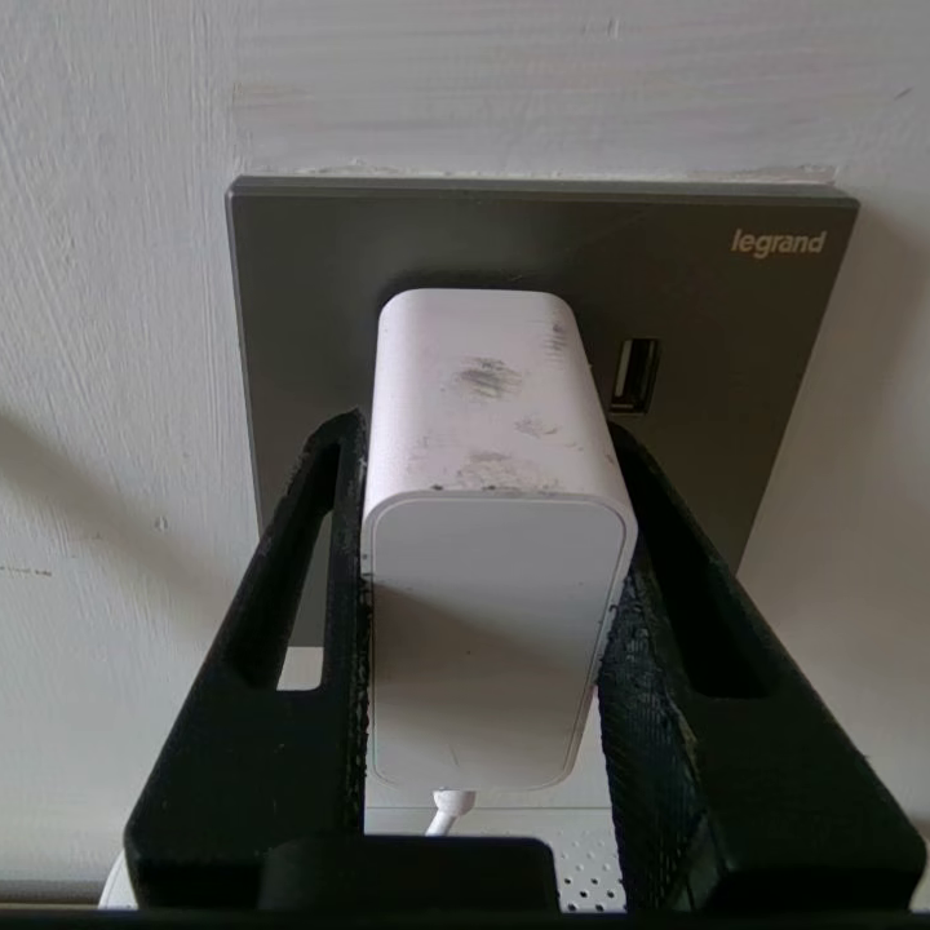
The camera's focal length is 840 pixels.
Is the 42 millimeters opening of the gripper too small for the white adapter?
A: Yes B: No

B

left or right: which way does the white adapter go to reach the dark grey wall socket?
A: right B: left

B

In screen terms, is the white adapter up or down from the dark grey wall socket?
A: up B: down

B

